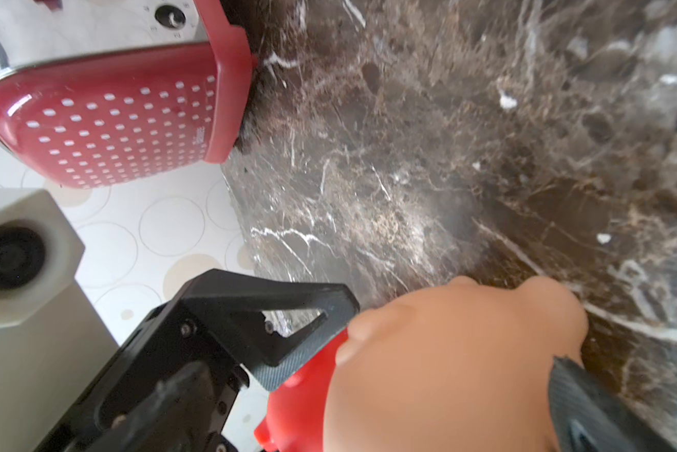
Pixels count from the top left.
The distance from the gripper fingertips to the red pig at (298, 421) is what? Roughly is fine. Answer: 17cm.
